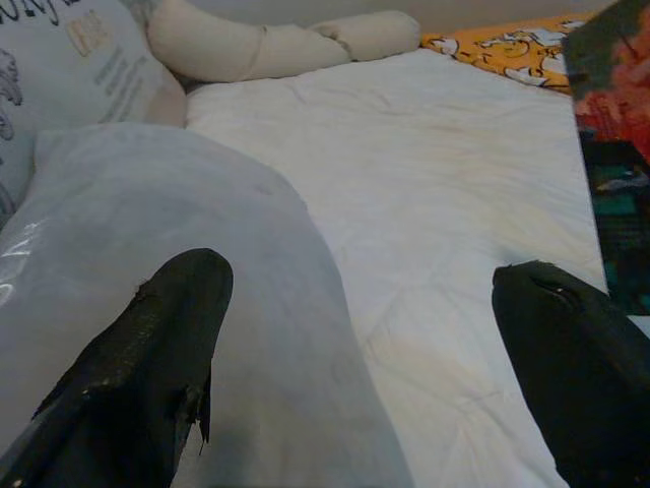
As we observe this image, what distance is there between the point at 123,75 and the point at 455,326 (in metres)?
0.661

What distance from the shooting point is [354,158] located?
68.9cm

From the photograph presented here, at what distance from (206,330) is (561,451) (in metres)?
0.070

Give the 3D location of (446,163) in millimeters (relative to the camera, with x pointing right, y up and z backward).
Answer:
(183, 130, -649)

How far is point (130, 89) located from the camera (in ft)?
2.291

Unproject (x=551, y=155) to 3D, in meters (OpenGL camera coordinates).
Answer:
(0.344, 0.142, -0.642)

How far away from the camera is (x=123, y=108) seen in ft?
2.097

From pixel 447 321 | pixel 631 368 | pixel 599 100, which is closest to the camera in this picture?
pixel 631 368

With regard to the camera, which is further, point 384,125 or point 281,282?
point 384,125

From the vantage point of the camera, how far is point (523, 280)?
88 mm

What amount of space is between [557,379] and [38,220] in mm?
247

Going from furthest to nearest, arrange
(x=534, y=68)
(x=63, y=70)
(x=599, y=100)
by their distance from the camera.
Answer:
1. (x=534, y=68)
2. (x=63, y=70)
3. (x=599, y=100)

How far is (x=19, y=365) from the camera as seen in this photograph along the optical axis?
0.151 metres

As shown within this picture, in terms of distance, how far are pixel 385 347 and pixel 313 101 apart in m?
0.710

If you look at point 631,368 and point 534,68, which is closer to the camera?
point 631,368

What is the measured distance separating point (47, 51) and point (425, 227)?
0.481 metres

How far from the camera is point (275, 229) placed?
0.271 meters

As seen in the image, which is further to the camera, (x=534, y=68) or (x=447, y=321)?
(x=534, y=68)

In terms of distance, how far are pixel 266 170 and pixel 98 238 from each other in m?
0.180

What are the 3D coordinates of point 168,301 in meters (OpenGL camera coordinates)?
(-0.029, -0.010, -0.075)

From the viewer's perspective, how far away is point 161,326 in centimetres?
6.8

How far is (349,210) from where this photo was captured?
55.5 centimetres

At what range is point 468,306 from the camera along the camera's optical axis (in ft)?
1.302
